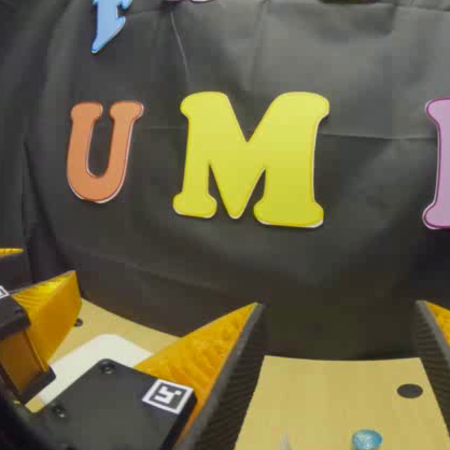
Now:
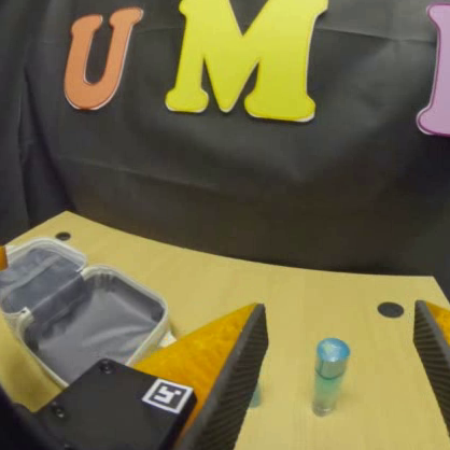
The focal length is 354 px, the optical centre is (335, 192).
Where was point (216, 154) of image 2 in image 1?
[227, 258]
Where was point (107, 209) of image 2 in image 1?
[117, 299]
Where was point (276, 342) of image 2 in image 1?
[292, 435]
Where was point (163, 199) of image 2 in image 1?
[175, 296]
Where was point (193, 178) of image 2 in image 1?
[204, 277]
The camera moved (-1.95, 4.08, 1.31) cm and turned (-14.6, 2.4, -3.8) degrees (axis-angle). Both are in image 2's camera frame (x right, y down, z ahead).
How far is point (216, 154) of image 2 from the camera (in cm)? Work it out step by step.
In image 1: (227, 258)
Lens distortion: too large to triangulate
Depth: about 72.4 cm
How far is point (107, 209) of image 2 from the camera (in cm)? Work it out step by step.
In image 1: (117, 299)
Lens distortion: too large to triangulate
Depth: about 74.7 cm
